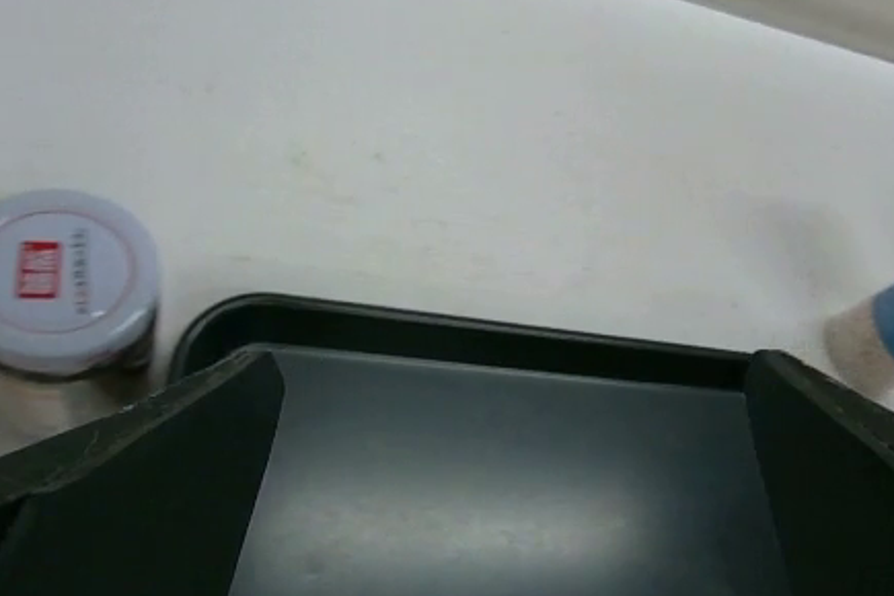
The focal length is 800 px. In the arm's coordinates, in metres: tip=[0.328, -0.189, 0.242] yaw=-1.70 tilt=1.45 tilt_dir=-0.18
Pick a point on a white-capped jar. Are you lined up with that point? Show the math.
White-capped jar: at (52, 290)
Going straight down, the gripper lands at: (291, 589)
Offset right in the picture ≈ -0.102 m
Offset up in the picture ≈ 0.064 m
Picture right, in the arm's axes = (cos(yaw), sin(yaw)) = (cos(-1.70), sin(-1.70)) = (-0.129, -0.992)
Picture up, in the arm's axes = (-sin(yaw), cos(yaw)) = (0.992, -0.129)
Move = offset right * picture right + offset up * picture up = -0.102 * (-0.129, -0.992) + 0.064 * (0.992, -0.129) = (0.077, 0.093) m
New position = tip + move = (0.328, -0.189) + (0.077, 0.093) = (0.405, -0.096) m
Length of the move = sqrt(0.077^2 + 0.093^2) = 0.121 m
Lined up (within 0.02 m)? 0.121 >= 0.02, so no
